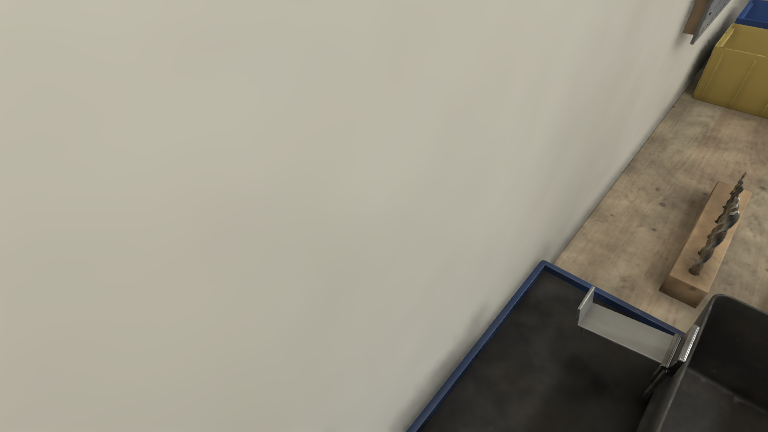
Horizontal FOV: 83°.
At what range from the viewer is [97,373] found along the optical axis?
0.449ft

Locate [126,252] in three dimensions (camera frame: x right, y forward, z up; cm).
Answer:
(-7.5, 12.6, -1.1)

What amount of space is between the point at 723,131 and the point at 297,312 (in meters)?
1.05

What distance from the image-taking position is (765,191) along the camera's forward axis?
77.8cm

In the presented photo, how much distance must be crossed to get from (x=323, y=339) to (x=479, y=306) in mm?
268

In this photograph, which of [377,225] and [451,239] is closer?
[377,225]

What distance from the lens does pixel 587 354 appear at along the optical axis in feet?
1.69

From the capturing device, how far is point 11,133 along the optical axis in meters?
0.09

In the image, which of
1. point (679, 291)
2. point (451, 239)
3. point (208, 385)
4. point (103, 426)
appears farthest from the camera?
point (679, 291)

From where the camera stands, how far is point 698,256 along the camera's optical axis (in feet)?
2.08

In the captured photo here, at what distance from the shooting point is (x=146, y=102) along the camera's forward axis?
0.367 feet

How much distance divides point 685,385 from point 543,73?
400 mm

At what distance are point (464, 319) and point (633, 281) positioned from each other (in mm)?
364

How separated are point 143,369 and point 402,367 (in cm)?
24.4

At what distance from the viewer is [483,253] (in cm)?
39.3

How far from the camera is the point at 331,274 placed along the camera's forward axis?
0.706ft

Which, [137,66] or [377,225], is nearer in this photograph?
[137,66]

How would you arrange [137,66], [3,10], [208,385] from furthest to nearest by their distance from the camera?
[208,385] > [137,66] > [3,10]

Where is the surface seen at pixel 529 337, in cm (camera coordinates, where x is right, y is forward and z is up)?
(17.9, 53.5, -15.0)

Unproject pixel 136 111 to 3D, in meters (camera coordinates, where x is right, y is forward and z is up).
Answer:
(-0.063, 0.111, 0.027)

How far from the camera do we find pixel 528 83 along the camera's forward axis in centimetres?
29.8

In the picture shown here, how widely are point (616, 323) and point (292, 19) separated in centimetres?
43.7

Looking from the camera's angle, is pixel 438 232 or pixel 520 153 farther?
pixel 520 153
